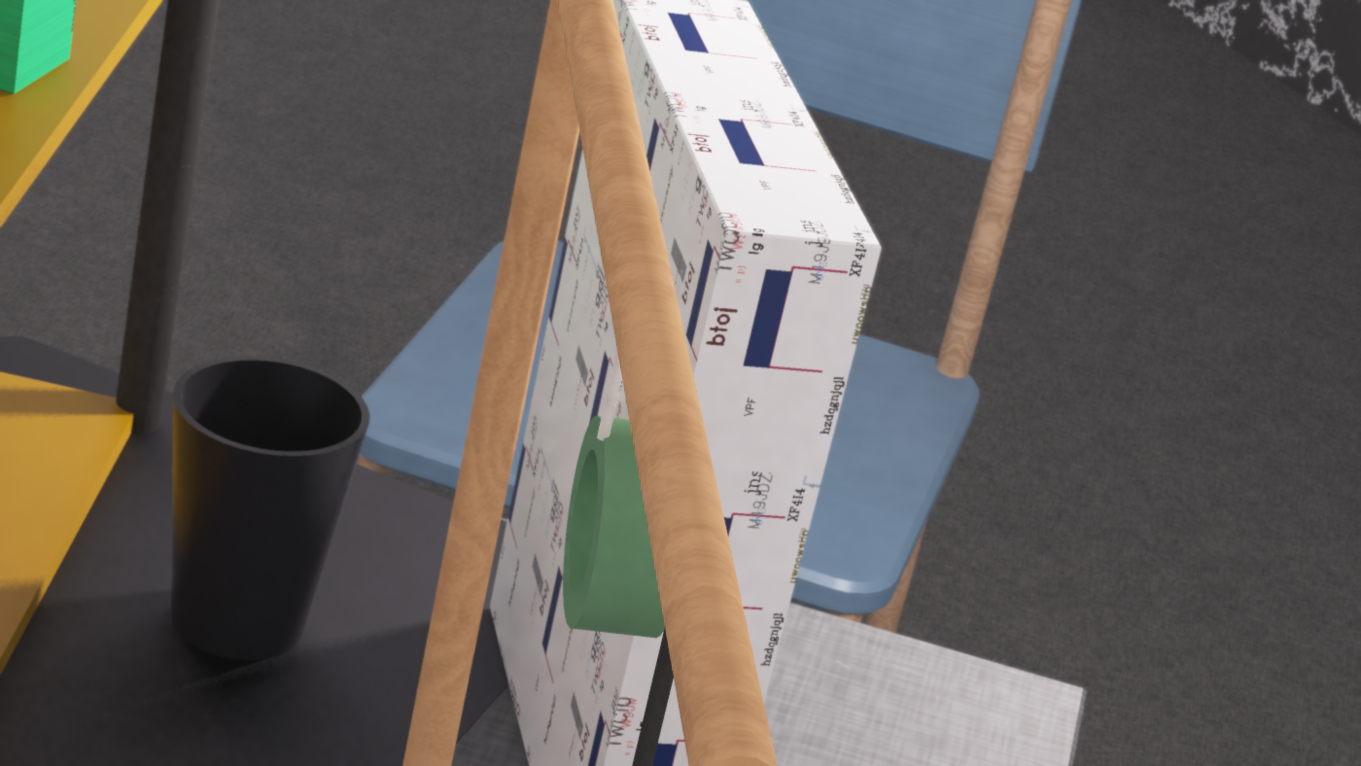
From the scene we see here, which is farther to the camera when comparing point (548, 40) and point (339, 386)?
point (339, 386)

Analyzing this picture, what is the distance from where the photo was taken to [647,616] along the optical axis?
0.656m

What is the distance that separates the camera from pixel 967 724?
3.980 ft

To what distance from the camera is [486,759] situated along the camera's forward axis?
44.36 inches

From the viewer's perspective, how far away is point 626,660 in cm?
100.2

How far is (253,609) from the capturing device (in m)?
1.137

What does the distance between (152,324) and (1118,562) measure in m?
2.180

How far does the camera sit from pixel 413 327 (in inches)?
136.30

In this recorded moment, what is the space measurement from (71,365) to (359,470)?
0.139m

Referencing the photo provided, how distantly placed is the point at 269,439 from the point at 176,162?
0.131 metres

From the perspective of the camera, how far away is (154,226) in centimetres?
123.5

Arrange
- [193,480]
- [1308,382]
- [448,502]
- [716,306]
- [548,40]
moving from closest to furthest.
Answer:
1. [548,40]
2. [716,306]
3. [193,480]
4. [448,502]
5. [1308,382]

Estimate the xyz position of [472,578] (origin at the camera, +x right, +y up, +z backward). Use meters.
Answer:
(-0.059, -0.055, -0.859)

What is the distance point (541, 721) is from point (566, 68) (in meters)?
0.386

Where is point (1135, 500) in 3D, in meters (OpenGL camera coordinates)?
(0.517, -0.133, -3.445)

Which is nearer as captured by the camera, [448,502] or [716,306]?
[716,306]

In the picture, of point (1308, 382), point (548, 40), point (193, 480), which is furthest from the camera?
point (1308, 382)

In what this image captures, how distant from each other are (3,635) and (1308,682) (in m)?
2.251

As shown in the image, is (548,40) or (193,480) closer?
(548,40)

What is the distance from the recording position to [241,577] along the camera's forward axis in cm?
112.8

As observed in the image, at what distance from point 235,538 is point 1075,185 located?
126.30 inches

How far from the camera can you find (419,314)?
349.2 centimetres

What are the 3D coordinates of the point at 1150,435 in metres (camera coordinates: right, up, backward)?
(0.556, -0.063, -3.594)
